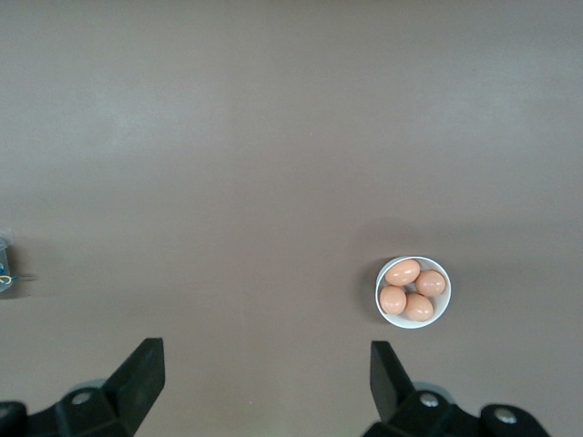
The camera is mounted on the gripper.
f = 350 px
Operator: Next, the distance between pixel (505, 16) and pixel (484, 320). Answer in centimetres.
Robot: 48.5
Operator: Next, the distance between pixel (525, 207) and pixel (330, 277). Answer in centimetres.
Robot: 33.9
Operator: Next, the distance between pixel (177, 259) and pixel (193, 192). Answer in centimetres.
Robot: 11.8
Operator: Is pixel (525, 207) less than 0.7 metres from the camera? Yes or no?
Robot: yes
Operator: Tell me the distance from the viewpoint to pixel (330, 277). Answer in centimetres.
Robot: 59.3
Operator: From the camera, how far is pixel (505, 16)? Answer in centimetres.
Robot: 52.3
